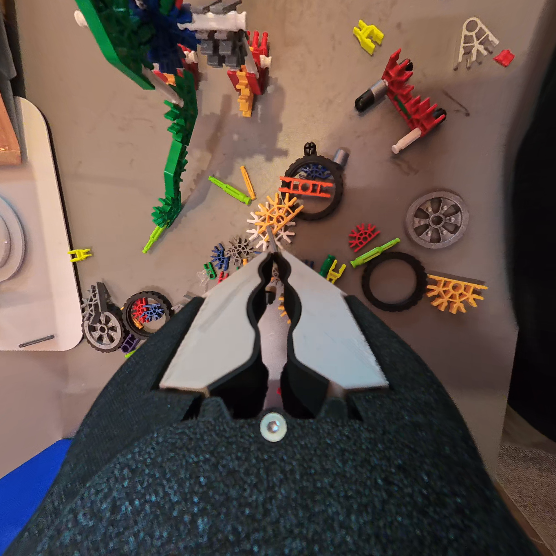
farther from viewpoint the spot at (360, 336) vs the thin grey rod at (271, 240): the thin grey rod at (271, 240)
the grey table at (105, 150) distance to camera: 20 cm
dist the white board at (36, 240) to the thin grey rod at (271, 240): 22 cm
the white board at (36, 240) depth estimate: 22 cm
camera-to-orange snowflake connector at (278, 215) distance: 17 cm
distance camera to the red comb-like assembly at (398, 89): 15 cm
